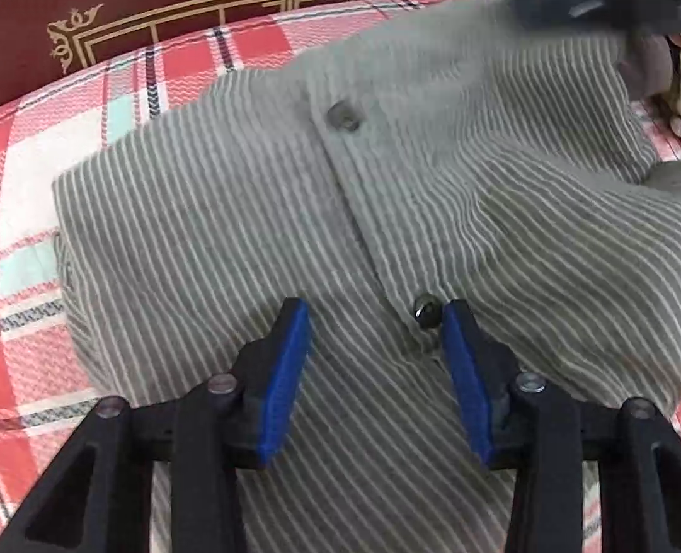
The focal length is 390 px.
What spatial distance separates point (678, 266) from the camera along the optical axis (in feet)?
0.29

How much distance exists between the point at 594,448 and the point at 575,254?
0.07 m

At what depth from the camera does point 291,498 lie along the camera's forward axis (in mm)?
96

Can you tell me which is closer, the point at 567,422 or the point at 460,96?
the point at 567,422

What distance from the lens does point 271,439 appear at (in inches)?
3.01

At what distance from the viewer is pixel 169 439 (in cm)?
7.4

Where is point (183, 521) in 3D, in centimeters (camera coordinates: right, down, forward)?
(-2.5, 3.9, 4.9)

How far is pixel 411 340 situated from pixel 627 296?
7.2cm

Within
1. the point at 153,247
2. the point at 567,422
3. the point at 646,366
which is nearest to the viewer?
the point at 567,422

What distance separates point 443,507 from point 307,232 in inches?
3.87

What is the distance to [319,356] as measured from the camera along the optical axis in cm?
12.3

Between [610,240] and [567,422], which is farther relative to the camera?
[610,240]

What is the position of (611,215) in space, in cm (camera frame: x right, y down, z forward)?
(9.5, -1.9, 11.1)

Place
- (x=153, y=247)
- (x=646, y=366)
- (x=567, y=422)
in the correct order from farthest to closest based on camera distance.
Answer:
(x=153, y=247)
(x=646, y=366)
(x=567, y=422)

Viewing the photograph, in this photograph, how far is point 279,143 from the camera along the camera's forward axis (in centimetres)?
13.7

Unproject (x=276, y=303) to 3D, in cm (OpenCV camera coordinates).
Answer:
(-2.1, 0.9, 12.8)

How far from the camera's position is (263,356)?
3.74 inches

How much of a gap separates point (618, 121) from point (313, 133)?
133mm

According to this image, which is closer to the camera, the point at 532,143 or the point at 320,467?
the point at 320,467

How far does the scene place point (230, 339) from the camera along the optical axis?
122 millimetres

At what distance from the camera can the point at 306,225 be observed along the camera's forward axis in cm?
13.3

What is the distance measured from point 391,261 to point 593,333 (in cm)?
7.1
